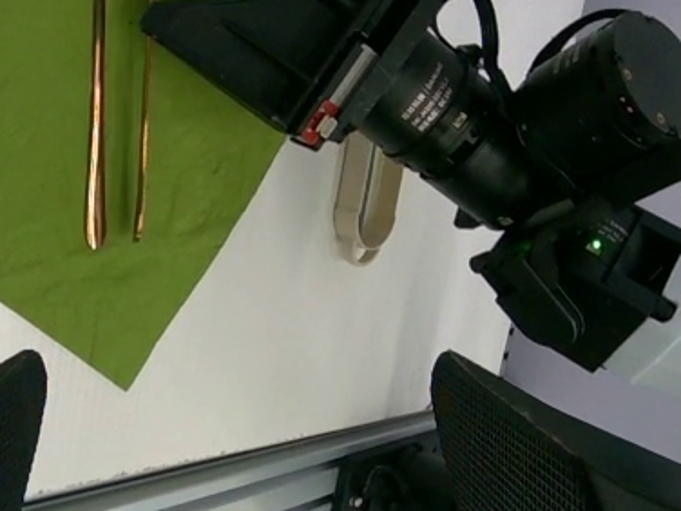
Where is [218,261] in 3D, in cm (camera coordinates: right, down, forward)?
(-7.0, 0.4, 40.1)

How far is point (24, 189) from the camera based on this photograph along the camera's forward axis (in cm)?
28.8

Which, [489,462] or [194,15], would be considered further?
[194,15]

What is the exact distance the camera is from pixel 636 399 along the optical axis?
2.787 ft

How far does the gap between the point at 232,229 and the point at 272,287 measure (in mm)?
58

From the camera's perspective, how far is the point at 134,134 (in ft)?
1.089

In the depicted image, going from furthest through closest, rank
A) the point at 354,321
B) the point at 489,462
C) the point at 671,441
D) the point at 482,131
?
the point at 671,441, the point at 354,321, the point at 482,131, the point at 489,462

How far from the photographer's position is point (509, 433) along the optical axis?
107 millimetres

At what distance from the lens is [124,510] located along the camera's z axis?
0.379 metres

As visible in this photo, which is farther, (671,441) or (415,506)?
(671,441)

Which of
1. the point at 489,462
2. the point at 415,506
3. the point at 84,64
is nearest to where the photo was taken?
the point at 489,462

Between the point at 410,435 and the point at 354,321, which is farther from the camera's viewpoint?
the point at 410,435

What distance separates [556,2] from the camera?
730 mm

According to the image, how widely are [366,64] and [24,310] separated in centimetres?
18.5

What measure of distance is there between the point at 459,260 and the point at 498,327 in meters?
0.153

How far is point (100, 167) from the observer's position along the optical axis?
0.318 meters

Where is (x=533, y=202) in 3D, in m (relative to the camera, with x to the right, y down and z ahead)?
(0.092, -0.025, 0.357)

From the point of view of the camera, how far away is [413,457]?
0.621m

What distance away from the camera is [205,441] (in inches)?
16.78

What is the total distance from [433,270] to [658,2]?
47.0 cm

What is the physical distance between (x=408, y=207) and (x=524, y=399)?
1.490 ft

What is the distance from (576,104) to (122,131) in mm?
201

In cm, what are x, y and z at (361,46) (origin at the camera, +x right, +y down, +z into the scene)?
(0.8, -8.9, 30.8)
